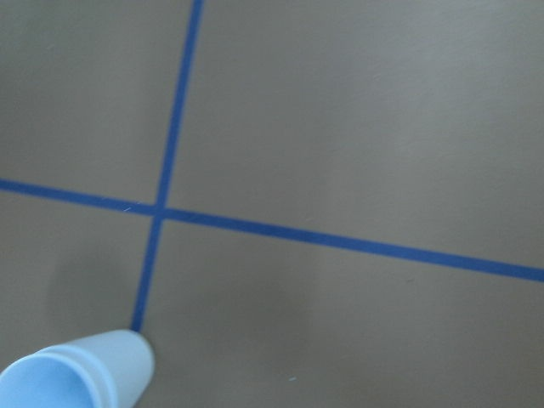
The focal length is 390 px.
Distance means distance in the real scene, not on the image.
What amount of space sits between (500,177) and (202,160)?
0.803 feet

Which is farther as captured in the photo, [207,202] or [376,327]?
[207,202]

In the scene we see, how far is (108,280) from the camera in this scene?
13.50 inches

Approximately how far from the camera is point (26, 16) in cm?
36.7

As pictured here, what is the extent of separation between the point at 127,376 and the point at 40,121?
0.787 feet

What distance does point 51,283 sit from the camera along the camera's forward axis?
348 millimetres

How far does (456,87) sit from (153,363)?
0.34 meters

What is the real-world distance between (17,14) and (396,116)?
362 mm

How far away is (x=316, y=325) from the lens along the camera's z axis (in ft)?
1.05

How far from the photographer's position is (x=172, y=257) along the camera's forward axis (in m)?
0.34

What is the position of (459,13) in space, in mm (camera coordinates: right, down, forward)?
(156, -158, 325)

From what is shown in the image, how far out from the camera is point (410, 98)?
325mm

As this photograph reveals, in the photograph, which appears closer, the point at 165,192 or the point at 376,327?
the point at 376,327

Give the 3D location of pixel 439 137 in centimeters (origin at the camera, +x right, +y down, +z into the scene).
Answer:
(13.7, -5.3, 32.0)

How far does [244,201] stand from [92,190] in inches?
5.43

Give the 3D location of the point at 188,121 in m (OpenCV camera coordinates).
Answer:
(-0.074, -0.072, 0.344)

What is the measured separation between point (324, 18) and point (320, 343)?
0.27m

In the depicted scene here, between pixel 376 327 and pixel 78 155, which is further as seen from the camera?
pixel 78 155

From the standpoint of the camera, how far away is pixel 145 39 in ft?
1.16

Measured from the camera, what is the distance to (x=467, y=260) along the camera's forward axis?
0.31m

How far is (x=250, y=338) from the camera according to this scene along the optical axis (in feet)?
1.07
